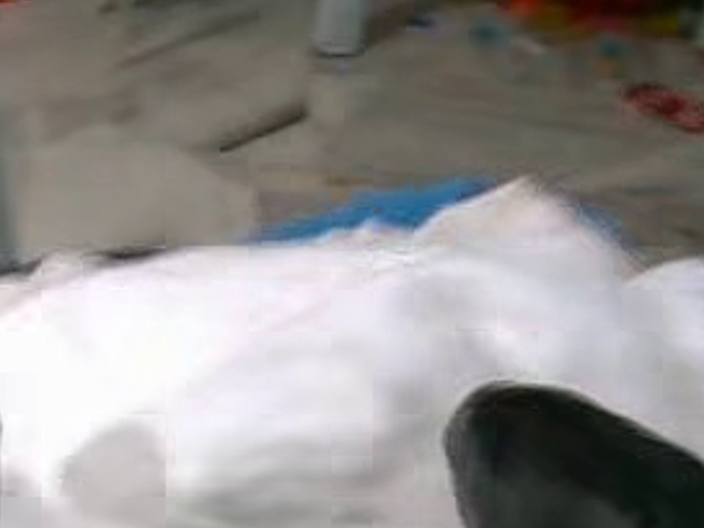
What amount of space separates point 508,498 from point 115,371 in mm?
97

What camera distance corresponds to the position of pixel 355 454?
14.7cm

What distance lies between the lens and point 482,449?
10.6 cm

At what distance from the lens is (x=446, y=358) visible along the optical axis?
16.1cm

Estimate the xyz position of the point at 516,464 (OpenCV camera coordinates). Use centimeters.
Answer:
(1.5, 1.8, 9.8)

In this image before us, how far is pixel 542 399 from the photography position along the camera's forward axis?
10.3 cm

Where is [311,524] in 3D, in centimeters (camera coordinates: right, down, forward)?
(-0.5, 3.6, 14.4)

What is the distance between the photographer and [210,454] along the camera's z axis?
0.150m

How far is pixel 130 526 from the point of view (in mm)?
148

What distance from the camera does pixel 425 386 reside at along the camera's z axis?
0.152 meters

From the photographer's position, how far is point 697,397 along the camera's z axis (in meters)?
0.174

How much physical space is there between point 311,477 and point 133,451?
0.030 m

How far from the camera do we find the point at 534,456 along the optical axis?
0.095 meters

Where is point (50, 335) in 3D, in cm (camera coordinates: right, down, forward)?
(-5.6, 1.3, 19.3)
